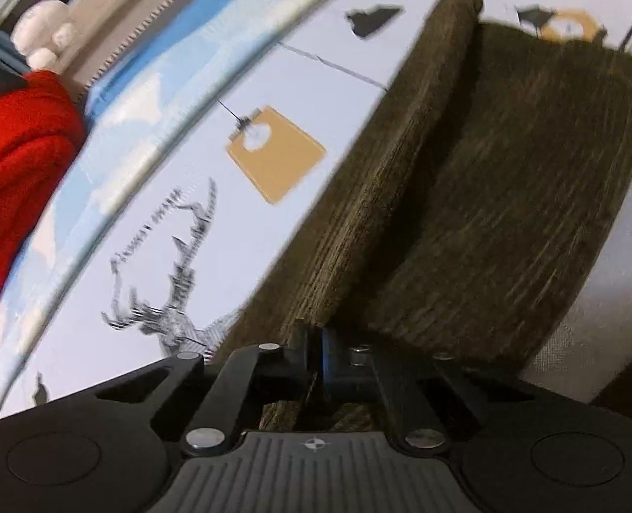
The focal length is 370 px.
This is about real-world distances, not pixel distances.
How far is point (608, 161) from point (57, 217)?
2.454ft

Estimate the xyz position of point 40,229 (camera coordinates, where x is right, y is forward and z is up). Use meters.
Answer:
(-0.544, 0.590, 0.048)

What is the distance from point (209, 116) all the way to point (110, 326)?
25.7cm

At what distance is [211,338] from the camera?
261 mm

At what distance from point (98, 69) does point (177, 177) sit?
0.906 metres

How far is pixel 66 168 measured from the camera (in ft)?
1.979

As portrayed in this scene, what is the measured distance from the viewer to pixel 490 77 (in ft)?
0.604

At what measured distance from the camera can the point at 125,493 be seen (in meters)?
0.042

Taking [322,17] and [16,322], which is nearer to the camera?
[322,17]

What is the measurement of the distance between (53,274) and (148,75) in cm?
37.9

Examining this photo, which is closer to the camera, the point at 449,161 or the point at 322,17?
the point at 449,161

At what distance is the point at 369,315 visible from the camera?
0.176 meters

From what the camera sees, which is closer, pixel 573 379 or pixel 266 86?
pixel 573 379

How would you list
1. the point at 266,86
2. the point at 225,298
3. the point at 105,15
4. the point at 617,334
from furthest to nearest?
the point at 105,15 → the point at 266,86 → the point at 225,298 → the point at 617,334

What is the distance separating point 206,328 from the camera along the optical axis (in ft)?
0.874

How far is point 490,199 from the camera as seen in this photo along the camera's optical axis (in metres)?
0.161

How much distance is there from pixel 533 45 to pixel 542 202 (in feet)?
0.390

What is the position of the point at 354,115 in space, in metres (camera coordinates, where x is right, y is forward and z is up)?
(0.029, 0.274, 0.109)

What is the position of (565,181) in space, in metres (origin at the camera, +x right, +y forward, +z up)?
(0.124, 0.152, 0.036)

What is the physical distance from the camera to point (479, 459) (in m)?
0.050

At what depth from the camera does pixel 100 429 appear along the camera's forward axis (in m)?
0.055

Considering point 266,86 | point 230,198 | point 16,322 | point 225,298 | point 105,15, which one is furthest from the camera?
point 105,15

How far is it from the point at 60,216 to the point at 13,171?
153 millimetres
